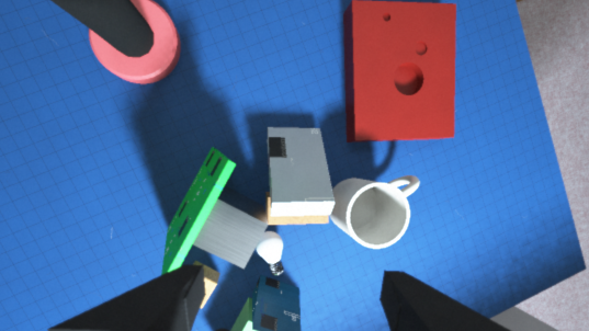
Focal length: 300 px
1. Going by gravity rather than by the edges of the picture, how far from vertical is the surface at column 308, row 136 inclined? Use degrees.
48
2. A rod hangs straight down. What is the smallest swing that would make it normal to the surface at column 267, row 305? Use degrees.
71
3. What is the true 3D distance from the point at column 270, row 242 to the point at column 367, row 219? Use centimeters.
13.7
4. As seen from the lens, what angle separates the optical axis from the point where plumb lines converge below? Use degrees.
8
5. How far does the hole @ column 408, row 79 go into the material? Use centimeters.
1.4
